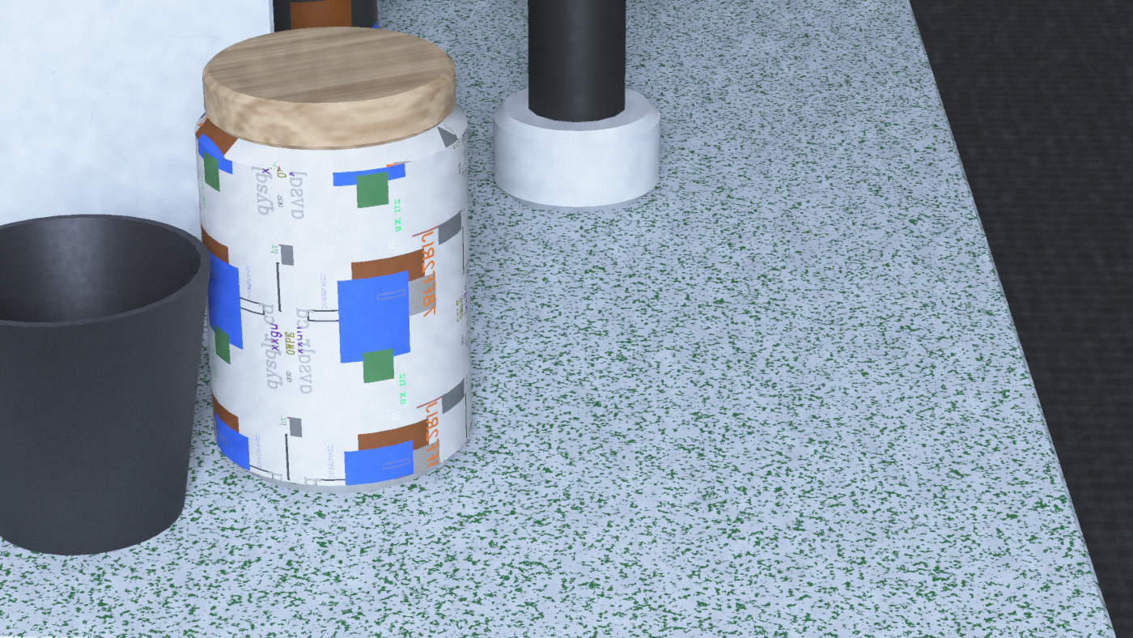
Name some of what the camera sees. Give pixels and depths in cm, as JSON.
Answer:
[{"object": "cup", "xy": [97, 379], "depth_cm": 72.2}]

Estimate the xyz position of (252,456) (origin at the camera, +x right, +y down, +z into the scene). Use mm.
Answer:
(-100, 44, 788)

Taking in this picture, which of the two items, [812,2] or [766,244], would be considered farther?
[812,2]

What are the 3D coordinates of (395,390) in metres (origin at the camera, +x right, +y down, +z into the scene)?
(-0.053, 0.022, 0.775)

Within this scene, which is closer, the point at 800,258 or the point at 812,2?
the point at 800,258

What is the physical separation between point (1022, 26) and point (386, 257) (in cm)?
266.4

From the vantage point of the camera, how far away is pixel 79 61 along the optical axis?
0.913 meters

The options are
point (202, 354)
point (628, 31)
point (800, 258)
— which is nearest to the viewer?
point (202, 354)

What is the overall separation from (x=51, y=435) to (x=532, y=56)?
33.9 cm

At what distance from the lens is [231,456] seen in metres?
0.798

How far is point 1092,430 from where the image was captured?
222.7cm

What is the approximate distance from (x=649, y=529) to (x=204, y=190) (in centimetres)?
17.3

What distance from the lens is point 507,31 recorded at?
4.024ft

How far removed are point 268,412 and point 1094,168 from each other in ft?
7.131

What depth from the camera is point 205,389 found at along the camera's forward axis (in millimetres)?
860

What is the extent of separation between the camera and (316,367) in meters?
0.766

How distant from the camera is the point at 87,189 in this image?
3.062ft

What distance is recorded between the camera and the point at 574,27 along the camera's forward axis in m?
0.988
